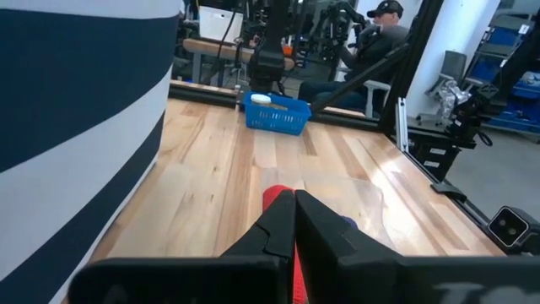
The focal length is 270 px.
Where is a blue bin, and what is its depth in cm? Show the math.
Location: (268, 118)
Edges: (245, 108), (308, 118)
Size in pixels = √((308 − 245)² + (118 − 108)²) = 64 px
Actual size ≈ 14.2 cm
Depth = focal length × actual size ÷ size in pixels = 270 × 14.2 ÷ 64 = 59.9 cm
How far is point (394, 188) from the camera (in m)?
0.50
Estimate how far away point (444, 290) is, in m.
0.04
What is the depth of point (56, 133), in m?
0.14
